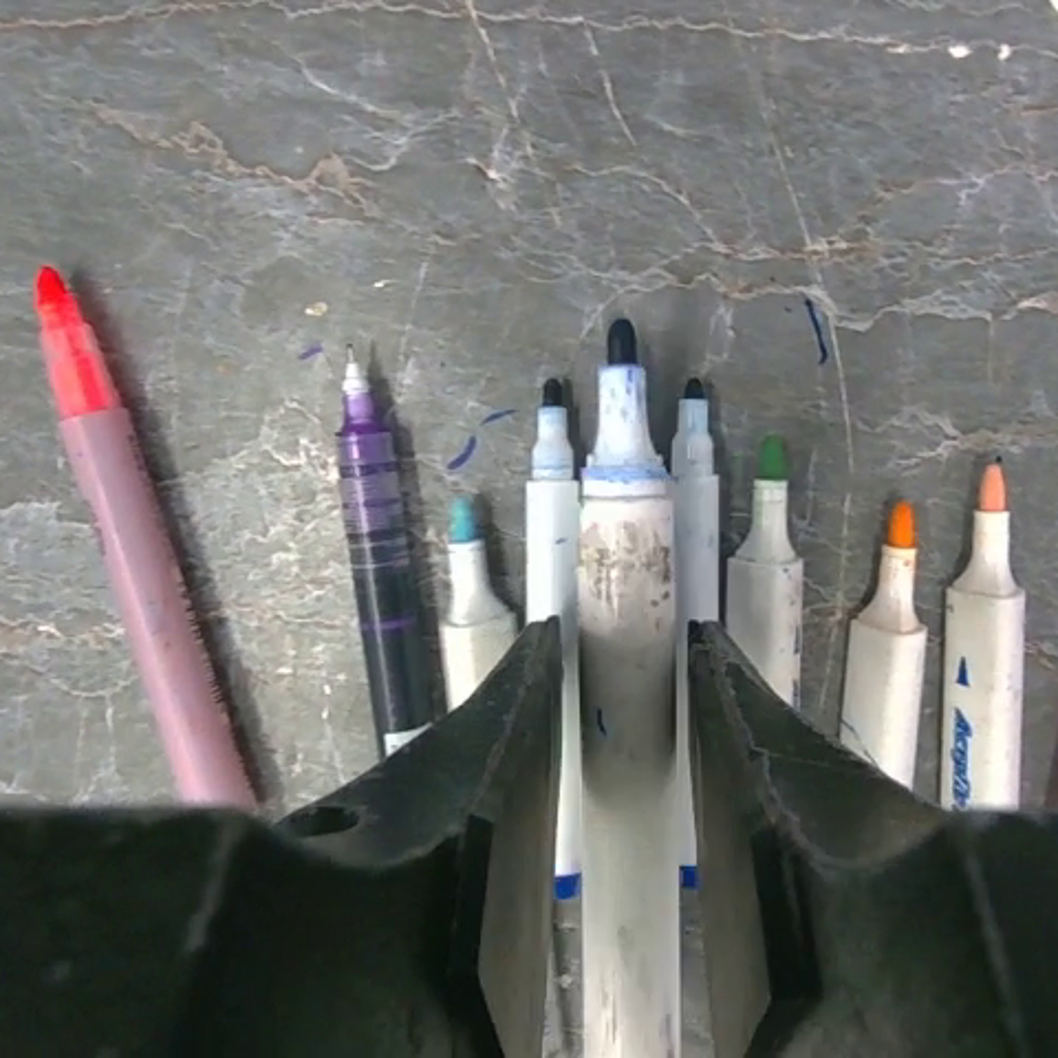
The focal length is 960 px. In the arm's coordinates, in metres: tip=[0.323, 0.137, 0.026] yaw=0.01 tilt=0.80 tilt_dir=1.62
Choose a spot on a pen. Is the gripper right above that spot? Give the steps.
Pen: at (93, 417)
Going straight down, the gripper lands at: (626, 639)
Offset right in the image ~ -0.089 m
Offset up in the image ~ 0.035 m
Image right, in the arm's axes = (cos(yaw), sin(yaw)) = (cos(0.01), sin(0.01)) = (1.000, 0.010)
Image up, in the arm's axes = (-sin(yaw), cos(yaw)) = (-0.010, 1.000)
Move = offset right * image right + offset up * image up = -0.089 * (1.000, 0.010) + 0.035 * (-0.010, 1.000) = (-0.089, 0.034) m
New position = tip + move = (0.323, 0.137) + (-0.089, 0.034) = (0.234, 0.171) m
Distance to move = sqrt((-0.089)**2 + 0.034**2) = 0.095 m
Lined up (within 0.02 m)? 0.095 >= 0.02, so no
